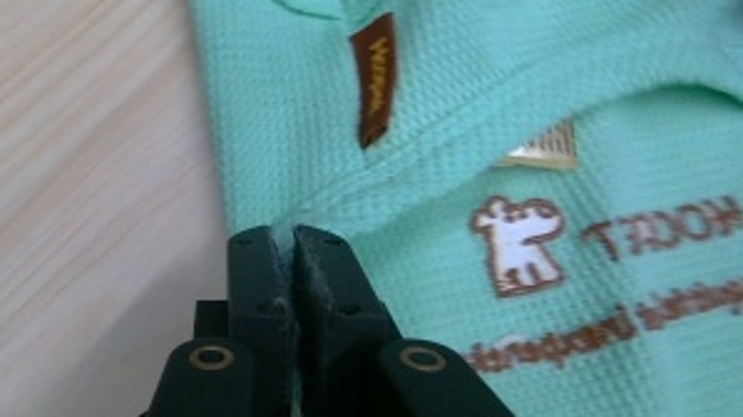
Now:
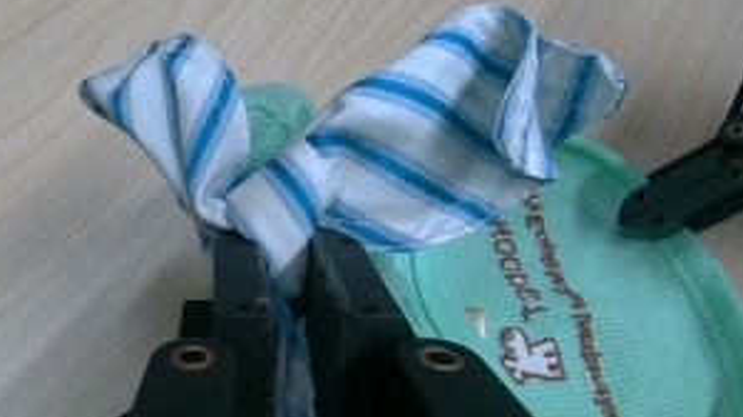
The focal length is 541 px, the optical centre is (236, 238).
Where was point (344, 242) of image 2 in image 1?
on the gripper
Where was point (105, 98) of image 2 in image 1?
out of view
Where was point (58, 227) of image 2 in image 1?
[36, 47]
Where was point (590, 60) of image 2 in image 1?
out of view
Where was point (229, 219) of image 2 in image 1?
moved
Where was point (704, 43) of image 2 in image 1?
out of view
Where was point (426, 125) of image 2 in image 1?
out of view
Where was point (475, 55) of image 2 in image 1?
out of view
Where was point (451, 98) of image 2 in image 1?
out of view
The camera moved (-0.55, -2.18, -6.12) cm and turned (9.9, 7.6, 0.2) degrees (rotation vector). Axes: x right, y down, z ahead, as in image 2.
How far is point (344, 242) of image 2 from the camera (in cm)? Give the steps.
Same point in image 1: it moves with the camera, so can't triangulate
Estimated depth: about 10.0 cm
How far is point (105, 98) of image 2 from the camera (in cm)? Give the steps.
Same point in image 1: out of view, so can't triangulate
Estimated depth: about 10.8 cm
